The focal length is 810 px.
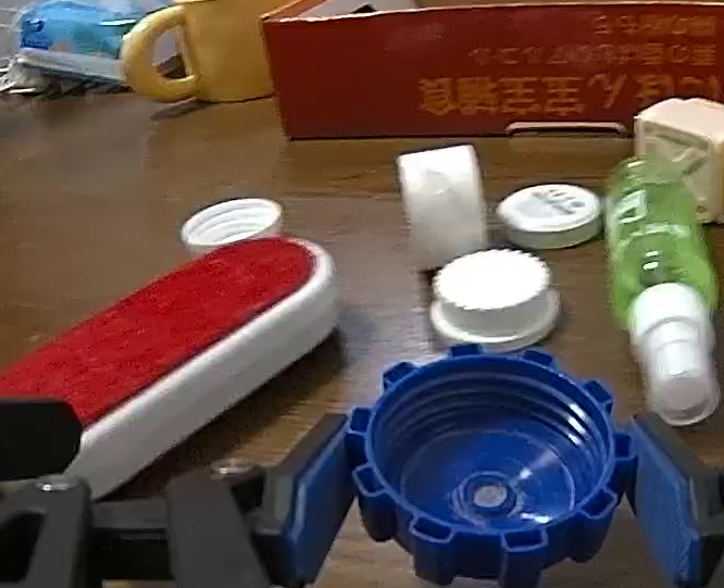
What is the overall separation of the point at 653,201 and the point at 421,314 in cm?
8.9

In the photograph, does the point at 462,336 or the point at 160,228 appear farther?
the point at 160,228

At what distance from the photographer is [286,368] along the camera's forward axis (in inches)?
10.40

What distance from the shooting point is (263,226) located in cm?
32.3

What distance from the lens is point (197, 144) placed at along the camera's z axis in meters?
0.486

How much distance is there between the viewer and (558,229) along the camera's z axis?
0.978ft

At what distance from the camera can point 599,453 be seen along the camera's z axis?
0.132 m

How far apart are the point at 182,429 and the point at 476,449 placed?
0.369 feet

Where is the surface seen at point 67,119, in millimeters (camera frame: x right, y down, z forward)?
(-235, -132, 599)

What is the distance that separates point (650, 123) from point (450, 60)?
0.426 ft

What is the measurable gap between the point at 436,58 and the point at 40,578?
1.198 feet

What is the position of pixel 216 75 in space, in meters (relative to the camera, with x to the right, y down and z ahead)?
(-0.104, -0.150, 0.546)

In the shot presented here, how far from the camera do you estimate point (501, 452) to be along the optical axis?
14.2 centimetres

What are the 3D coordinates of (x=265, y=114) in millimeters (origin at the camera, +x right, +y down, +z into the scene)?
(-64, -114, 513)

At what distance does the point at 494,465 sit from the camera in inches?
5.52

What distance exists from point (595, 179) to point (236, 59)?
289 mm

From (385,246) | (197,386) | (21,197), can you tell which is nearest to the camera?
(197,386)

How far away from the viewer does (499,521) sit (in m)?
0.132

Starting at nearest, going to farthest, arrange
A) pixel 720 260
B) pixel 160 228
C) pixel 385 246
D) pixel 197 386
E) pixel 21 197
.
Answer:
pixel 197 386 → pixel 720 260 → pixel 385 246 → pixel 160 228 → pixel 21 197

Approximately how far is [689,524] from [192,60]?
528 mm

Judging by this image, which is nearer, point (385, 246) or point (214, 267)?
point (214, 267)

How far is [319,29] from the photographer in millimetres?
412

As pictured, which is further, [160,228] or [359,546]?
[160,228]
